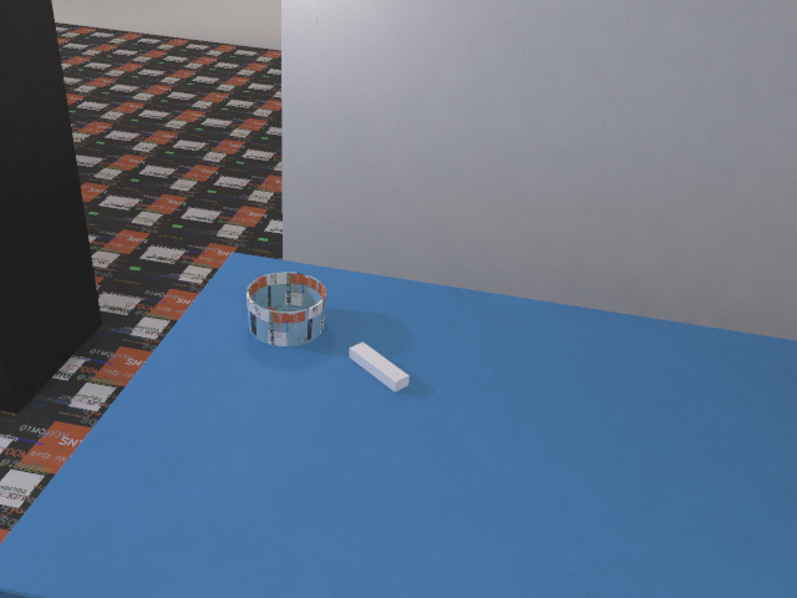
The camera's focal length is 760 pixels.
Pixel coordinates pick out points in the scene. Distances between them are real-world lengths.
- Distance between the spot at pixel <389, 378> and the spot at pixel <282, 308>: 0.212 meters
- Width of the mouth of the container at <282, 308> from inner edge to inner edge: 0.095 meters
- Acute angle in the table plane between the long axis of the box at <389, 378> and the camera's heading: 45 deg
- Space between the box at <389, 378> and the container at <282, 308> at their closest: 0.057 meters
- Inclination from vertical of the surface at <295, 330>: 3 deg
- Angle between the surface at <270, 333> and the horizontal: 87 deg
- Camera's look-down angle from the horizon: 32 deg
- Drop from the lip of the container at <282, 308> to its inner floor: 0.049 meters
